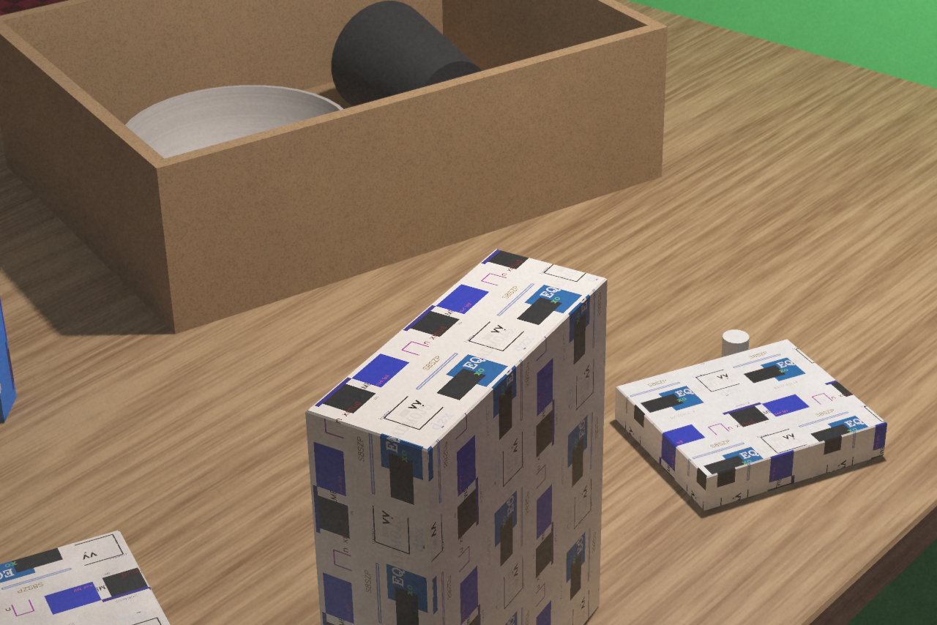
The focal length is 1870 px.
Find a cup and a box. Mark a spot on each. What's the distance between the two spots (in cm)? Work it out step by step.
Cup: at (392, 54), depth ≈ 141.6 cm
Box: at (749, 423), depth ≈ 107.7 cm
Difference across the image ≈ 33.9 cm
Depth difference = 141.6 - 107.7 = 33.9 cm
Distance = √(difference across the image² + depth difference²) = √(33.9² + 33.9²) = 47.9 cm
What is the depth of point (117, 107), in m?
1.46
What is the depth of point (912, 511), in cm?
104.2
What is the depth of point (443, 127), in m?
1.27
